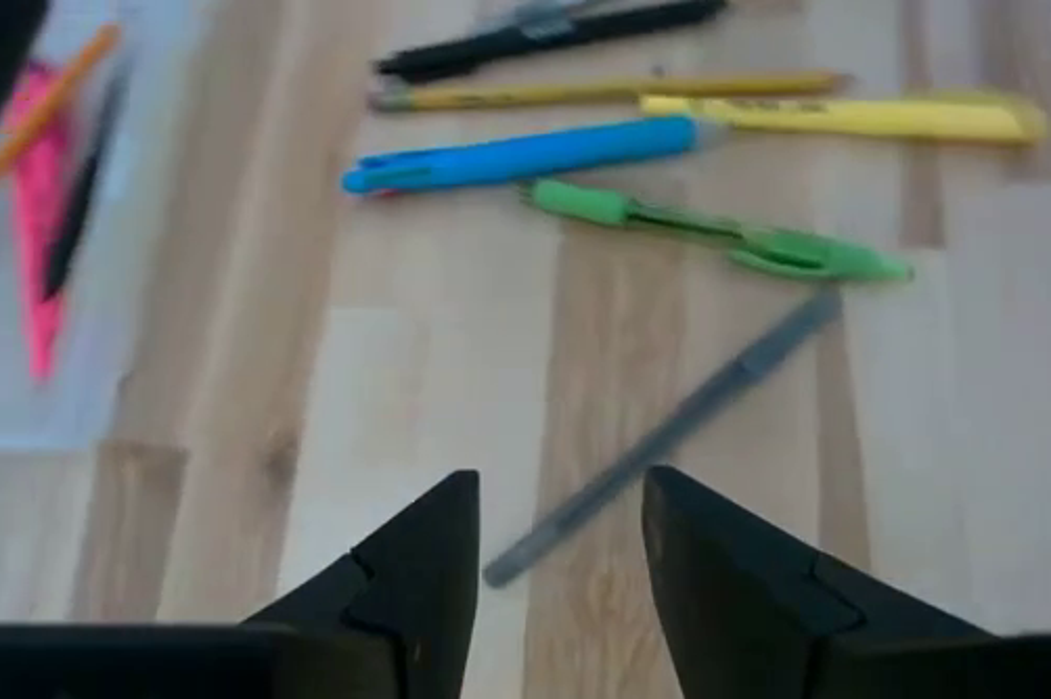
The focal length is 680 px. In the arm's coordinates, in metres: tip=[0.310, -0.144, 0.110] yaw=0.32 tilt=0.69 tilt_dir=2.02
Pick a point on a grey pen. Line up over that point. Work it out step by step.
Grey pen: pixel (666, 442)
Spot straight below the gripper: (574, 561)
Gap right in the picture ≈ 0.033 m
Gap up in the picture ≈ 0.038 m
Picture right, in the arm's axes = (cos(yaw), sin(yaw)) = (cos(0.32), sin(0.32)) = (0.949, 0.315)
Picture up, in the arm's axes = (-sin(yaw), cos(yaw)) = (-0.315, 0.949)
Move = gap right × picture right + gap up × picture up = 0.033 × (0.949, 0.315) + 0.038 × (-0.315, 0.949) = (0.019, 0.046) m
Goal = tip + move = (0.310, -0.144) + (0.019, 0.046) = (0.329, -0.098) m
Distance to move = √(0.019² + 0.046²) = 0.050 m
Lined up already (within 0.02 m)? 0.050 ≥ 0.02, so no
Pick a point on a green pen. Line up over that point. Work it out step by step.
Green pen: pixel (719, 233)
Spot straight below the gripper: (574, 561)
Gap right in the picture ≈ 0.056 m
Gap up in the picture ≈ 0.111 m
Picture right, in the arm's axes = (cos(yaw), sin(yaw)) = (cos(0.32), sin(0.32)) = (0.949, 0.315)
Picture up, in the arm's axes = (-sin(yaw), cos(yaw)) = (-0.315, 0.949)
Move = gap right × picture right + gap up × picture up = 0.056 × (0.949, 0.315) + 0.111 × (-0.315, 0.949) = (0.018, 0.123) m
Goal = tip + move = (0.310, -0.144) + (0.018, 0.123) = (0.328, -0.021) m
Distance to move = √(0.018² + 0.123²) = 0.124 m
Lined up already (within 0.02 m)? 0.124 ≥ 0.02, so no
